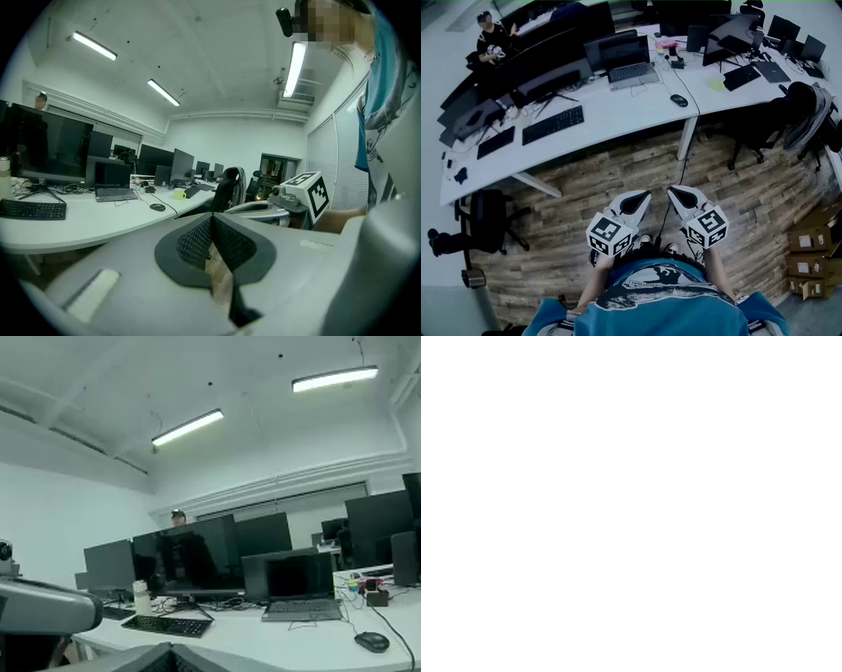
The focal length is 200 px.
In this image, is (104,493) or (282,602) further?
(104,493)

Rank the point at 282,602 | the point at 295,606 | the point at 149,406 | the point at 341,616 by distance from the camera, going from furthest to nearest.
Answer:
the point at 149,406 → the point at 282,602 → the point at 295,606 → the point at 341,616

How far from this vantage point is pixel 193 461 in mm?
4281

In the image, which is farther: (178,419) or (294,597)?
(178,419)

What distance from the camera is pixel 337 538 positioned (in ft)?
9.436

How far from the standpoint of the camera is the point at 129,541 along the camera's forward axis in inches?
44.10

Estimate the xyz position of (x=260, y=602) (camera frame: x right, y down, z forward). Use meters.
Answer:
(0.273, 0.486, 0.942)

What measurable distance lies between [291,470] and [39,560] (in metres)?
3.965

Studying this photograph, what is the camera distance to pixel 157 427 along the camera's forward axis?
3.519 m

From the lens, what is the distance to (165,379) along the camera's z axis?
8.907 feet

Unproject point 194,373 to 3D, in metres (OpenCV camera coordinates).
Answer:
(-0.165, -1.866, 2.737)

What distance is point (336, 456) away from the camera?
3.288 m

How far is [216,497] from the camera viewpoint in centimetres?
396.6

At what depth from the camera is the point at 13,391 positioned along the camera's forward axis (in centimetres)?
188.8

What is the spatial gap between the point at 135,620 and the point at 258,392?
11.769ft

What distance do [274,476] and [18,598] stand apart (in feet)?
12.028

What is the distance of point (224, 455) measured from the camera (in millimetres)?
4019

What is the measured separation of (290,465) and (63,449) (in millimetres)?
3816

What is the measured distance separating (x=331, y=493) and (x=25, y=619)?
169.61 inches

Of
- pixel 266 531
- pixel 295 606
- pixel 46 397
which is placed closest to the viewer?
pixel 295 606

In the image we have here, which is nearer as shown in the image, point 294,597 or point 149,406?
point 294,597

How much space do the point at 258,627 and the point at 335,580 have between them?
2.465 ft

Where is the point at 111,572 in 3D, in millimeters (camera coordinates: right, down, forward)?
(-675, 457, 1192)
